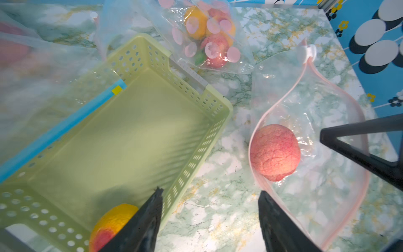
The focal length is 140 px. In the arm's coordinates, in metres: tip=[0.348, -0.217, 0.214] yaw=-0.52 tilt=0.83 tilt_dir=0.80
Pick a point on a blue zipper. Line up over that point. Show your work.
Blue zipper: pixel (65, 122)
Spot straight below the gripper: (186, 183)
Gap right in the image ≈ -0.180 m
Gap up in the image ≈ 0.080 m
Image right, in the arm's axes = (cos(yaw), sin(yaw)) = (cos(-0.52), sin(-0.52)) = (0.868, -0.497)
Image up, in the arm's axes = (-sin(yaw), cos(yaw)) = (0.497, 0.868)
Move = gap right · image right + gap up · image up = -0.180 · (0.868, -0.497) + 0.080 · (0.497, 0.868) = (-0.116, 0.159) m
Goal = tip + move = (0.348, -0.217) + (-0.116, 0.159) = (0.232, -0.058) m
Length of the move = √((-0.116)² + 0.159²) = 0.197 m
Lined up already (within 0.02 m)? 0.197 ≥ 0.02, so no
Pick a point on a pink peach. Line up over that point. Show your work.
Pink peach: pixel (275, 151)
Spot straight below the gripper: (186, 183)
Gap right in the image ≈ 0.142 m
Gap up in the image ≈ 0.044 m
Image right, in the arm's axes = (cos(yaw), sin(yaw)) = (cos(-0.52), sin(-0.52)) = (0.868, -0.497)
Image up, in the arm's axes = (-sin(yaw), cos(yaw)) = (0.497, 0.868)
Move = gap right · image right + gap up · image up = 0.142 · (0.868, -0.497) + 0.044 · (0.497, 0.868) = (0.145, -0.032) m
Goal = tip + move = (0.348, -0.217) + (0.145, -0.032) = (0.493, -0.249) m
Length of the move = √(0.145² + (-0.032)²) = 0.148 m
Lined up already (within 0.02 m)? 0.148 ≥ 0.02, so no
